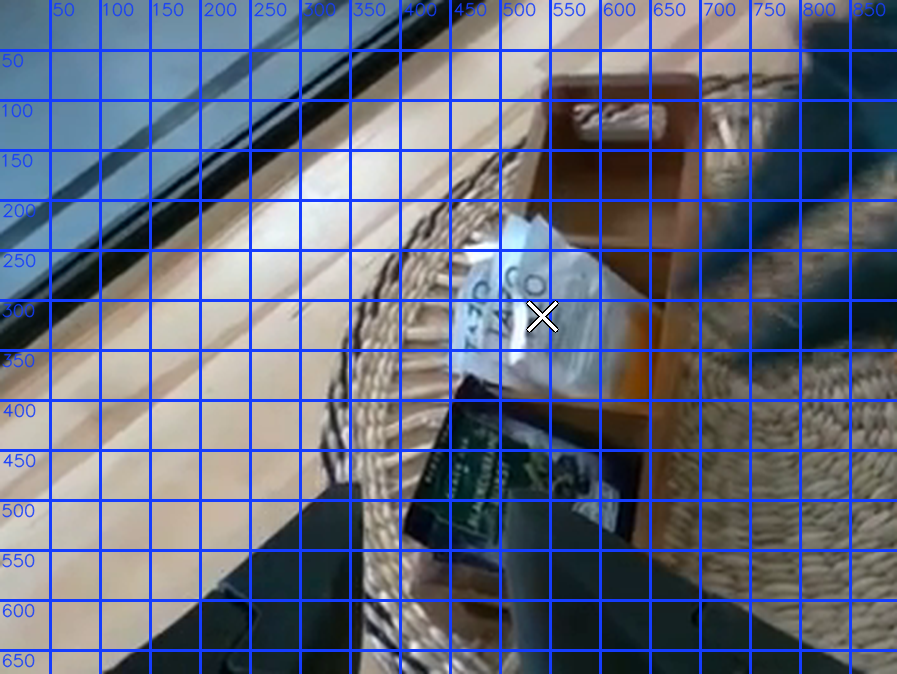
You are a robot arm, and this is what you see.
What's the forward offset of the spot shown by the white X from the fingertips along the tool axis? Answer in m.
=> 0.196m
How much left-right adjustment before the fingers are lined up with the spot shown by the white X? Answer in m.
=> Right: 0.051m
